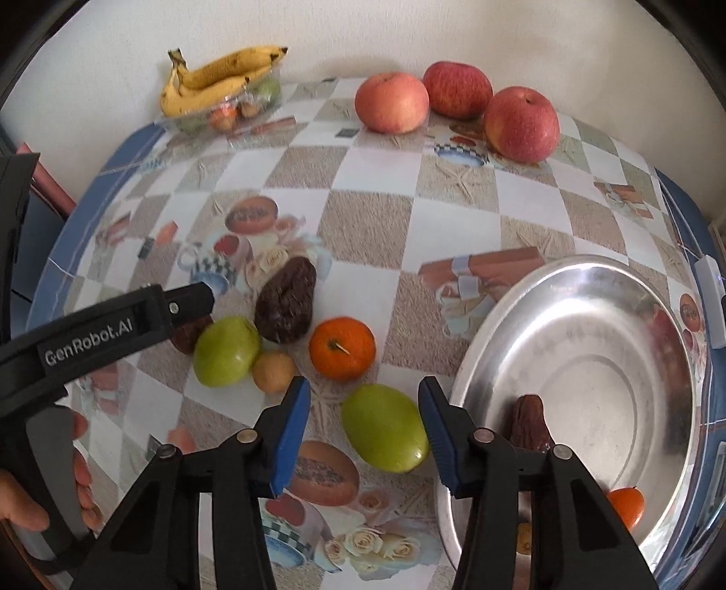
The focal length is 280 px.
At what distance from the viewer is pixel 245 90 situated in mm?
242

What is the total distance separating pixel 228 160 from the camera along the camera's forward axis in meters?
0.256

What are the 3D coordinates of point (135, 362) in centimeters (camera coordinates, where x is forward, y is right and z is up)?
(18.6, -20.3, -4.6)

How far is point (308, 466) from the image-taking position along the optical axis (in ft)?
0.491

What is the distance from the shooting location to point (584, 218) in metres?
0.179

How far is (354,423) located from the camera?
0.429ft

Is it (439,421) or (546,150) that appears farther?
(546,150)

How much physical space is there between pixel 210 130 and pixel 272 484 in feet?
1.446

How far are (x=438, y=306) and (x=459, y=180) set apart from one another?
0.375 feet

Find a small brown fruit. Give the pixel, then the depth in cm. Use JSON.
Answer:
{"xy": [273, 372], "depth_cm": 15.2}

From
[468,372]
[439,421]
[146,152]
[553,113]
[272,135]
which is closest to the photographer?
[439,421]

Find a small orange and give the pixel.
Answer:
[627,505]

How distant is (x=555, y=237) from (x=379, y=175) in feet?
0.502

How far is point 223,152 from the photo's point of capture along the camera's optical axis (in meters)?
0.266

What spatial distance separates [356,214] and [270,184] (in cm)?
9.5

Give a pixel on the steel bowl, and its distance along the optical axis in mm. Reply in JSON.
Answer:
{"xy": [590, 327], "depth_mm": 152}

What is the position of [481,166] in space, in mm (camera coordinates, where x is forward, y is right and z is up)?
(211, 109, 132)

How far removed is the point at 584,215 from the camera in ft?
0.590

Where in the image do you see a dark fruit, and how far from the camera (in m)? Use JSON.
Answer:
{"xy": [529, 422], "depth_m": 0.124}

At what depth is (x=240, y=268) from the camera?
8.05 inches

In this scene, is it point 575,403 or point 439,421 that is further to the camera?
point 575,403
